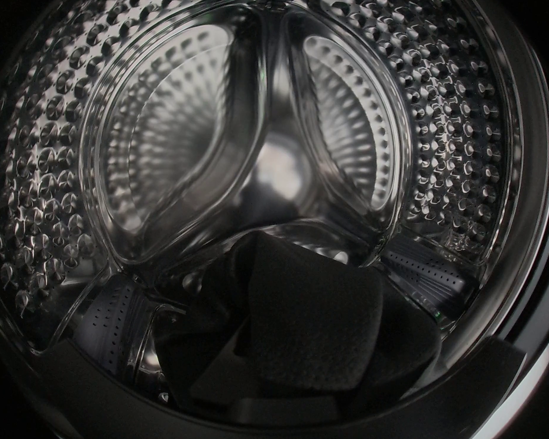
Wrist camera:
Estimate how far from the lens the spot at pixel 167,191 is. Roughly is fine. Approximately 13 centimetres.
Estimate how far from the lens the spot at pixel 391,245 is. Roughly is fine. Approximately 23 centimetres.
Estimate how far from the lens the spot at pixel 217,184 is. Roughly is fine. Approximately 14 centimetres.
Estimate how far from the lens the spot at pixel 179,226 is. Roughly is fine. Approximately 15 centimetres.
